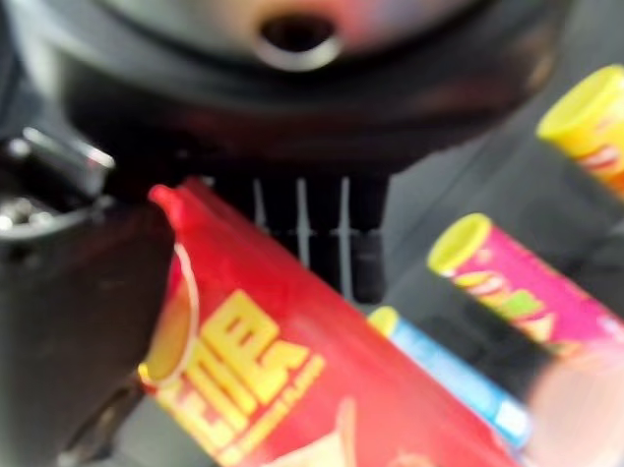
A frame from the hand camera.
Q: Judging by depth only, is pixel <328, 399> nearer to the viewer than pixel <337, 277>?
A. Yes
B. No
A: A
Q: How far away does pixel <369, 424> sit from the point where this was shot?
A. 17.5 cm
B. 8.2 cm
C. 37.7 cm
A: B
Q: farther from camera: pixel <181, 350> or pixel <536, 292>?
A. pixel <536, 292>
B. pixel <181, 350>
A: A
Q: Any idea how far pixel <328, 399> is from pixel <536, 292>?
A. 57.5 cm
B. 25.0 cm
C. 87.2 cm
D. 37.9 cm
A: B
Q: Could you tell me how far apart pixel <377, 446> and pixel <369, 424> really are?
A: 0.6 cm
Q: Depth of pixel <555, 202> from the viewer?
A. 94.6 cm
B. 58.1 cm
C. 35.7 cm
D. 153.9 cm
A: C
